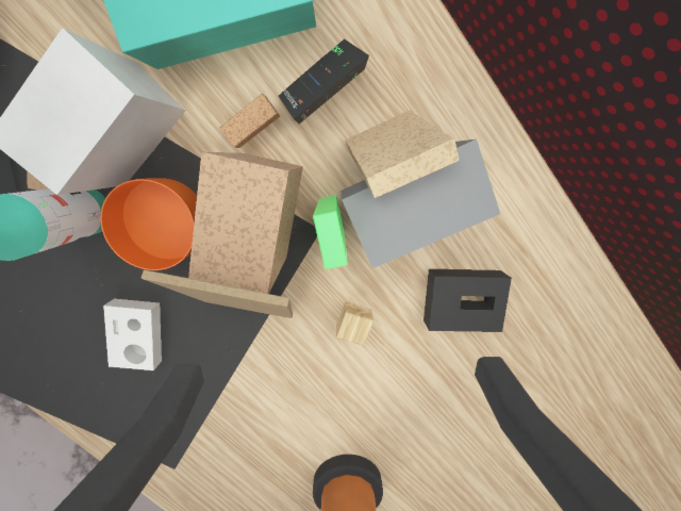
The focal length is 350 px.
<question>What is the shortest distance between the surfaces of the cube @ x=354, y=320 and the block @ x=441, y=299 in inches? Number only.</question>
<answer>2.4</answer>
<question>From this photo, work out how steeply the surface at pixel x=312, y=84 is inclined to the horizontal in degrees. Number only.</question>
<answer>56</answer>
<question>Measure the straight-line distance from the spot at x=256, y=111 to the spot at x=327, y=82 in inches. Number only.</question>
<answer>2.7</answer>
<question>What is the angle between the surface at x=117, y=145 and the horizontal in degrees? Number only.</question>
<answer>90</answer>
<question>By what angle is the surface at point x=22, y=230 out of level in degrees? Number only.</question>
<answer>66</answer>
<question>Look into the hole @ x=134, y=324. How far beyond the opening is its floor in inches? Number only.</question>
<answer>0.6</answer>
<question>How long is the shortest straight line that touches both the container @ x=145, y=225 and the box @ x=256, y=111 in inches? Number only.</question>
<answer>2.5</answer>
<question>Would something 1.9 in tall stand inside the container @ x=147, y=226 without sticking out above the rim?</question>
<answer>no</answer>
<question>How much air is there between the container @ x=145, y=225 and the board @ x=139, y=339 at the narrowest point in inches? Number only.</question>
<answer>2.1</answer>
